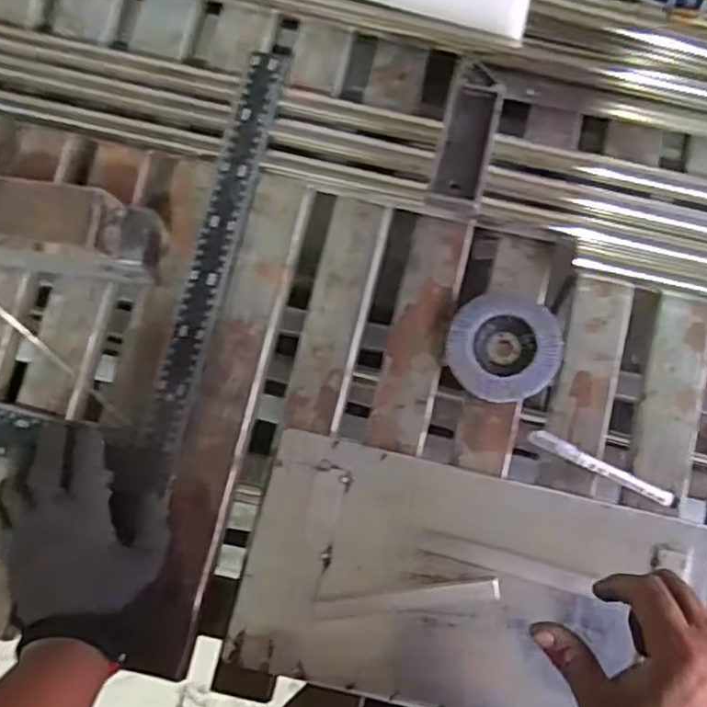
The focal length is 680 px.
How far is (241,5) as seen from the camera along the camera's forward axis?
71.2 cm

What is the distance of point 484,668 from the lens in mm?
516

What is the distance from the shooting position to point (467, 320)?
0.598 m

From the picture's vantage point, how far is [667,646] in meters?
0.361

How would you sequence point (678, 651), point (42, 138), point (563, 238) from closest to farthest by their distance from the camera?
1. point (678, 651)
2. point (563, 238)
3. point (42, 138)

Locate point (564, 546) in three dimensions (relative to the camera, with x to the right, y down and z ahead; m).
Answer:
(0.175, 0.159, 0.529)

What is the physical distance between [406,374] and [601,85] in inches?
12.74

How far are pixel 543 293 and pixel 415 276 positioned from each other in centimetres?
11.6

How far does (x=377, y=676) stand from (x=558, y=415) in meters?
0.269

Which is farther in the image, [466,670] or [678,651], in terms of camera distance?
[466,670]

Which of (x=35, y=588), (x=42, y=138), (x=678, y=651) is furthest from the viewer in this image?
(x=42, y=138)

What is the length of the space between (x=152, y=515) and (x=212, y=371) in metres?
0.133

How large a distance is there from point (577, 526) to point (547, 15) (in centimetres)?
45.8

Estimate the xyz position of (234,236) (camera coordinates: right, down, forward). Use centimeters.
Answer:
(-9.9, -9.5, 63.0)

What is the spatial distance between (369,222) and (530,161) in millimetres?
158

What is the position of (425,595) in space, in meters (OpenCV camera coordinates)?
(0.060, 0.201, 0.537)

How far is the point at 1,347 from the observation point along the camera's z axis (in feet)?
2.111

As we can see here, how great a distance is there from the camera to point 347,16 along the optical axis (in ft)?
2.205

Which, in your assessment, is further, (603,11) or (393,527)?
(603,11)

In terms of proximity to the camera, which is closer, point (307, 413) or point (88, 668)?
point (88, 668)

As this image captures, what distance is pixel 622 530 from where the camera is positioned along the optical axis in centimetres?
53.1

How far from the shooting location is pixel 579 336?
0.594 metres

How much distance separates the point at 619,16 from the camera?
2.180 ft
